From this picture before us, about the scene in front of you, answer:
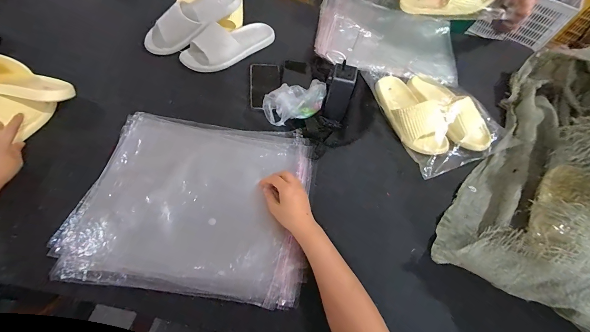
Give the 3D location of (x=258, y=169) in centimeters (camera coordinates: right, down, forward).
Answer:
(-7.3, 0.7, 55.0)

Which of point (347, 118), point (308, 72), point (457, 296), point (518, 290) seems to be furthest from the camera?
point (308, 72)

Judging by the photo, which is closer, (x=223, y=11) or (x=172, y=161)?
(x=172, y=161)

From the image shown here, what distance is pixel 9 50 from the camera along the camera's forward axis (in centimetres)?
73.3

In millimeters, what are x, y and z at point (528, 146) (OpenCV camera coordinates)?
(527, -43, 609)

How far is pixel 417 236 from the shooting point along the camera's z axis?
1.690ft

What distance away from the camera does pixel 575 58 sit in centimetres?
69.9

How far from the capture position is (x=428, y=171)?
1.825 ft

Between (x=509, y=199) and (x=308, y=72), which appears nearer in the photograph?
(x=509, y=199)

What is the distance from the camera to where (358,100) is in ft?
2.153

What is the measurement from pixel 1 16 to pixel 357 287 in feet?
3.653

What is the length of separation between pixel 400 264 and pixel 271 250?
239 mm

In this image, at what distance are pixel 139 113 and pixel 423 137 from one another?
62.0cm

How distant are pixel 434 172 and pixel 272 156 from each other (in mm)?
340

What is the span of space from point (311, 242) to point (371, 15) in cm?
73.5

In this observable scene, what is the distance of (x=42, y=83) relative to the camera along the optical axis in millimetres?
561

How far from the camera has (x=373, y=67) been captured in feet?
2.419

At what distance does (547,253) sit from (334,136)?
1.302 feet

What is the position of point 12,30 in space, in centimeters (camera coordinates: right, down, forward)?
(-76.7, -36.9, 73.4)

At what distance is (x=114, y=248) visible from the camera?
0.450m

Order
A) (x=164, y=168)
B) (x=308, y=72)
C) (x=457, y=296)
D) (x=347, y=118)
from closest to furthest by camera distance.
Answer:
(x=457, y=296), (x=164, y=168), (x=347, y=118), (x=308, y=72)

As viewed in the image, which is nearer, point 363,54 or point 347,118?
point 347,118

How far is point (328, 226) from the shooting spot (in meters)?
0.539
